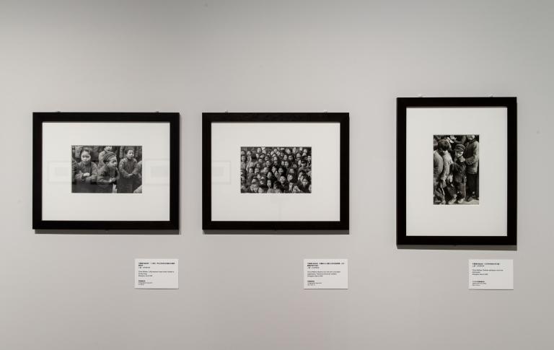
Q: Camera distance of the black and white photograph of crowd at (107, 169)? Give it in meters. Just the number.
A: 1.373
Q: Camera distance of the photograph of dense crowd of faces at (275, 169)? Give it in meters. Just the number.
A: 1.367
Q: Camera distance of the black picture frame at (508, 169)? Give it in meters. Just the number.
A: 1.355
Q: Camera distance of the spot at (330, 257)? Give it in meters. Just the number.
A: 1.382
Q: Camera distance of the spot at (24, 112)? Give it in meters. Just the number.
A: 1.388
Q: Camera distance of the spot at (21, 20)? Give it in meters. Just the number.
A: 1.389
